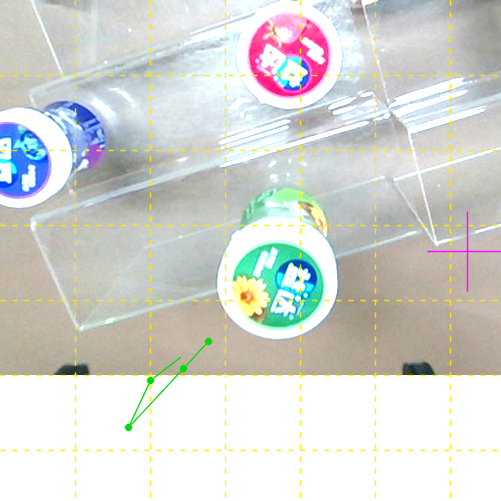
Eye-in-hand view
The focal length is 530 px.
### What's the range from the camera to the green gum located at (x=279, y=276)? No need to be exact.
0.24 m

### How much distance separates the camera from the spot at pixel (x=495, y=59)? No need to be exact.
0.43 m

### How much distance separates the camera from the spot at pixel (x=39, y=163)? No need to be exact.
0.31 m

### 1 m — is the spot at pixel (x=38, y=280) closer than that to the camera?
yes

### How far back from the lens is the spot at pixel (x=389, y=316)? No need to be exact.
0.49 m

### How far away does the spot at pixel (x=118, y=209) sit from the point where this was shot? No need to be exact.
0.33 m

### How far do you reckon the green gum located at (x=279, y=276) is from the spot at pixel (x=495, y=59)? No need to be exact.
0.30 m

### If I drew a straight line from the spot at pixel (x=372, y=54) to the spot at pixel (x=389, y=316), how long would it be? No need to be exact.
0.24 m

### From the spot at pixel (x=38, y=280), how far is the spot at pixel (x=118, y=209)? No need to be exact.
0.23 m

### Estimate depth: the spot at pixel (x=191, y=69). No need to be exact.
0.45 m

